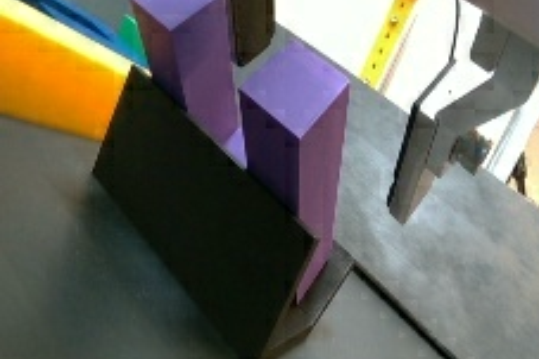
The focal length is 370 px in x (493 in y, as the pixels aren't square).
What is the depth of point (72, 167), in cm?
18.5
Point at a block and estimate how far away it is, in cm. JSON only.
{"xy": [295, 108], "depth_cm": 13.1}
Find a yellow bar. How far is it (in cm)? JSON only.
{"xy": [51, 74], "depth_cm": 19.3}
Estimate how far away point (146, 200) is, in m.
0.178
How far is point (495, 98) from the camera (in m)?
0.090
